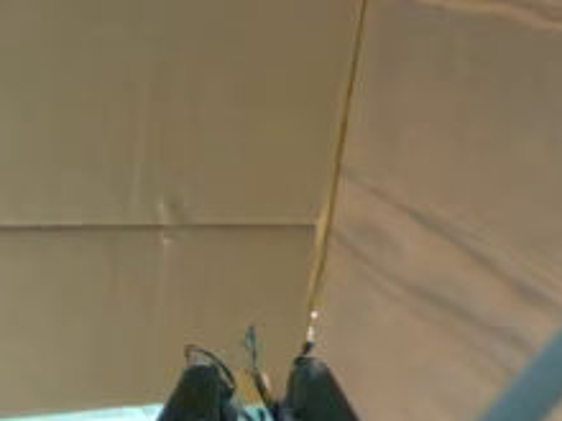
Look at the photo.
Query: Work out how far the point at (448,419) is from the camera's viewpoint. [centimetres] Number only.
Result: 72.2
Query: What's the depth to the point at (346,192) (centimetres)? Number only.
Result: 87.0
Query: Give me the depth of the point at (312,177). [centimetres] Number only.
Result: 88.3
